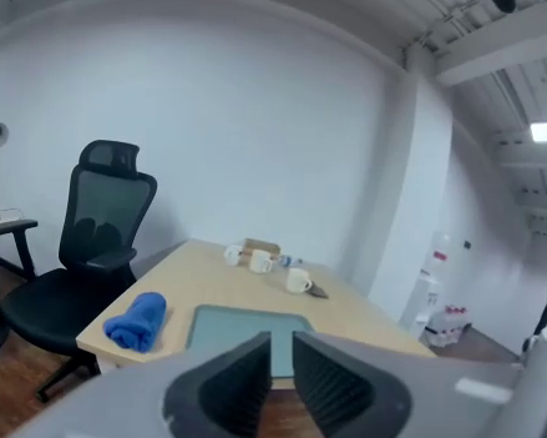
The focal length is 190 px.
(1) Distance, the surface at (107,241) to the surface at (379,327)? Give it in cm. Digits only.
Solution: 125.0
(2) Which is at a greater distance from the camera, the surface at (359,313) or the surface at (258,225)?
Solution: surface at (258,225)
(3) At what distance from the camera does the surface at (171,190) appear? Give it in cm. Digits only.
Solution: 108.6
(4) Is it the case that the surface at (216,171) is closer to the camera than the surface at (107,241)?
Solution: no
